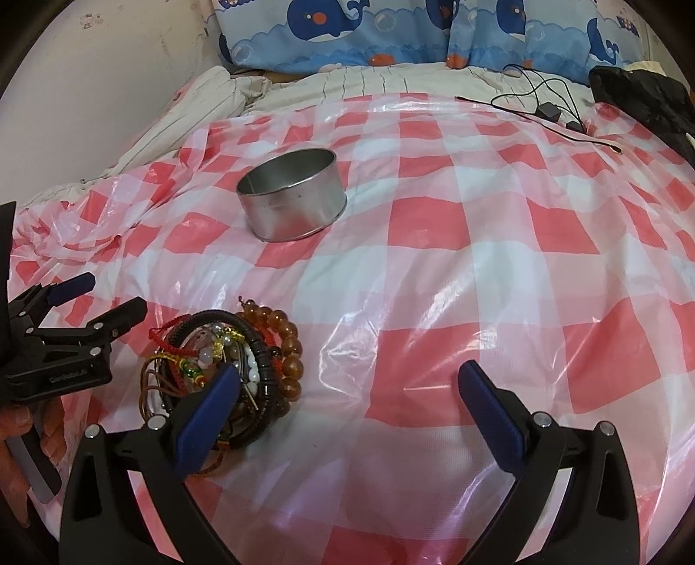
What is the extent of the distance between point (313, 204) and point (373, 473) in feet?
0.630

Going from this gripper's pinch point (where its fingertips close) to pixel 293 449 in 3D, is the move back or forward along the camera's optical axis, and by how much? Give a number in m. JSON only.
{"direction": "back", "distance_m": 0.025}

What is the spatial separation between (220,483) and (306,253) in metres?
0.166

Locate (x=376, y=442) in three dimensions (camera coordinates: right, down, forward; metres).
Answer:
(0.012, 0.066, 0.103)

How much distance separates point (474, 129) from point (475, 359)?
0.325 meters

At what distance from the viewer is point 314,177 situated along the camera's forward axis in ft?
0.643

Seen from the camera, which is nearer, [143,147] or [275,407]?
[275,407]

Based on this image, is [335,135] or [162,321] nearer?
[162,321]

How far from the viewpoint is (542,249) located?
0.473 feet

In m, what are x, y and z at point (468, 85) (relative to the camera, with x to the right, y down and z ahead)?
(0.294, -0.509, 0.466)

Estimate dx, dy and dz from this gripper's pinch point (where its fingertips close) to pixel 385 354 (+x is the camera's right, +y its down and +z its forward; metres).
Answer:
(0.018, -0.004, 0.007)

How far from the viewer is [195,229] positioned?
235mm

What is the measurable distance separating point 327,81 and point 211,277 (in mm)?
742

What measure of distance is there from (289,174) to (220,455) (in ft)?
0.858

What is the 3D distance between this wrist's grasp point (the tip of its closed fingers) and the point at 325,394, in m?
0.021

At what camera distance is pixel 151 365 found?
14.7 centimetres

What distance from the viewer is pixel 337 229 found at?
8.42 inches

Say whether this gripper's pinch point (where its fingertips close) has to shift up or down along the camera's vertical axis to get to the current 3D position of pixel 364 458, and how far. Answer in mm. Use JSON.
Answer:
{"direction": "down", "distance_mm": 34}

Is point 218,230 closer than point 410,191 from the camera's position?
No

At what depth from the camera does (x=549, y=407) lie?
3.71 inches

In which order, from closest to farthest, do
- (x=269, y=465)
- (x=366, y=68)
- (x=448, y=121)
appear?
(x=269, y=465) → (x=448, y=121) → (x=366, y=68)

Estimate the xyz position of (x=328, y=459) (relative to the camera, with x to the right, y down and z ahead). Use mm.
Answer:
(-9, 71, 97)

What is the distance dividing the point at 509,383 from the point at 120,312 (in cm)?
23.1

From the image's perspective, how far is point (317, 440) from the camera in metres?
0.108

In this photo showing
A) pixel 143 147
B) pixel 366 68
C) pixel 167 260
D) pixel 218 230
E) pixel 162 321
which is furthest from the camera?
pixel 366 68

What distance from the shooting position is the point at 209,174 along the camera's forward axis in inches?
14.35

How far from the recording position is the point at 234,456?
0.103 meters
